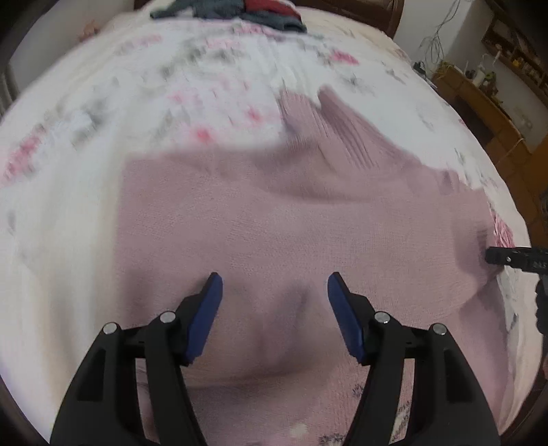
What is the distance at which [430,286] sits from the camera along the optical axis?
153mm

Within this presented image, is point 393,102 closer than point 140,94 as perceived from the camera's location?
No

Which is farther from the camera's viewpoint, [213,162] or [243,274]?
[213,162]

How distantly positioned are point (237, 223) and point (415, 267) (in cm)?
16.1

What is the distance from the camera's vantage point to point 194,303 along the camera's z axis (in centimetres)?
8.5

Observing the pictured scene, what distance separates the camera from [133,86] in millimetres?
200

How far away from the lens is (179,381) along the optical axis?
45 millimetres

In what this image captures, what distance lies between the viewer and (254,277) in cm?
13.0

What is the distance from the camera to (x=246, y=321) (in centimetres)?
11.6

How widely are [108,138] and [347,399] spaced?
1.012ft

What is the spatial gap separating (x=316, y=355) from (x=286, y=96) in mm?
294

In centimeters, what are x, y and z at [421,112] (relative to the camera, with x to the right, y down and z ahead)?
(33.1, -25.8, 33.9)

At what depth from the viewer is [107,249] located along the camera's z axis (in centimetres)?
11.0

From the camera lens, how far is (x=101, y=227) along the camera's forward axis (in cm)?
11.5

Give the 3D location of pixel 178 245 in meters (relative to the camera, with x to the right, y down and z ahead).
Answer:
(-0.063, 0.012, 0.127)

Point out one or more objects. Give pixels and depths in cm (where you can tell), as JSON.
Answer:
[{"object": "dusty-pink knit sweater", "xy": [274, 220], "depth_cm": 15.3}, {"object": "floral bedspread", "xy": [102, 102]}]

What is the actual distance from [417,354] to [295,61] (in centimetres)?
46.3

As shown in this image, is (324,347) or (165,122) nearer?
(324,347)
